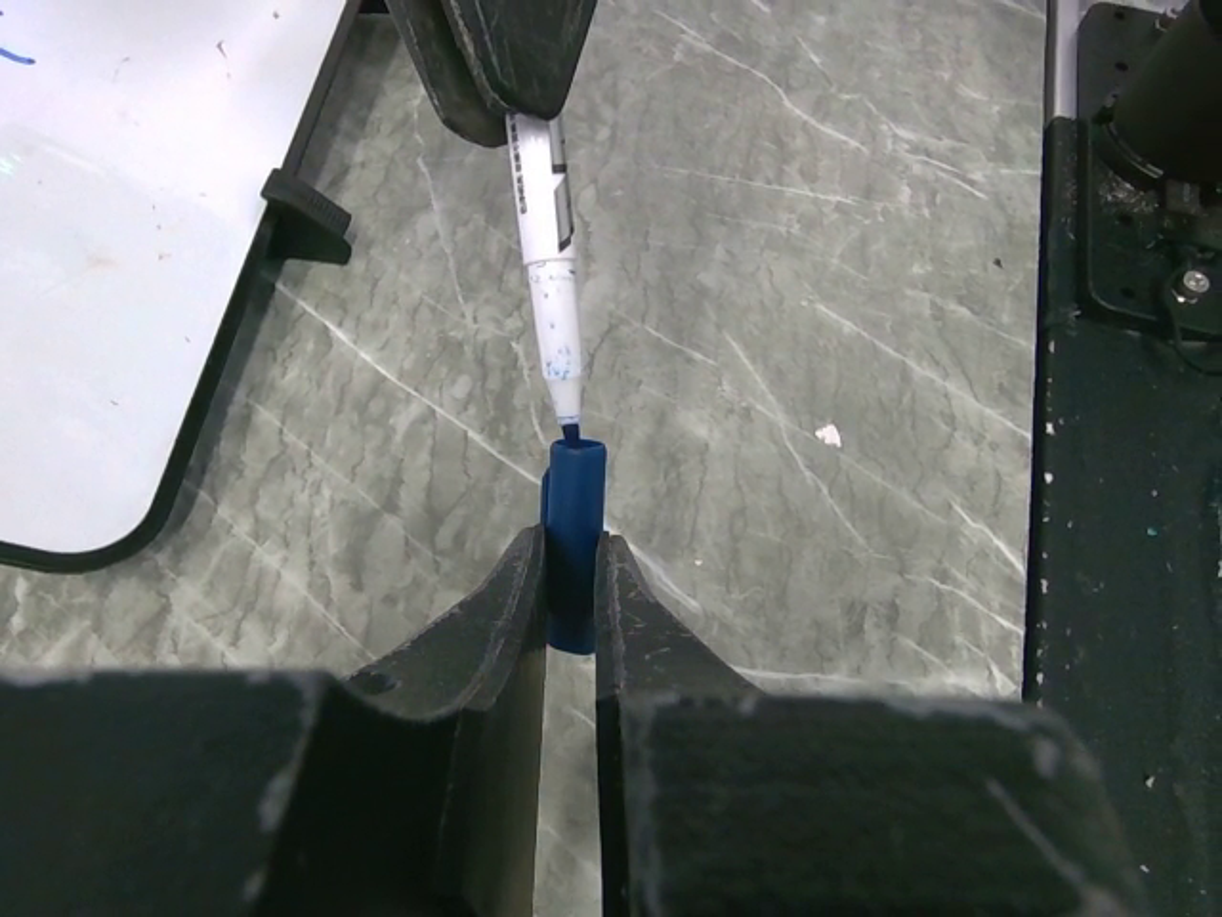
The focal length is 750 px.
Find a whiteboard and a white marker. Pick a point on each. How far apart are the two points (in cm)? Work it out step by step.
Whiteboard: pixel (149, 113), depth ≈ 25.5 cm
White marker: pixel (537, 142), depth ≈ 12.6 cm
Offset across the image ≈ 16.1 cm
Depth offset = 25.5 − 12.6 = 12.9 cm
Total distance = √(offset across the image² + depth offset²) = √(16.1² + 12.9²) = 20.6 cm
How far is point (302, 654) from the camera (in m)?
0.228
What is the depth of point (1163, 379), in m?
0.280
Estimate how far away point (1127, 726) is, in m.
0.225
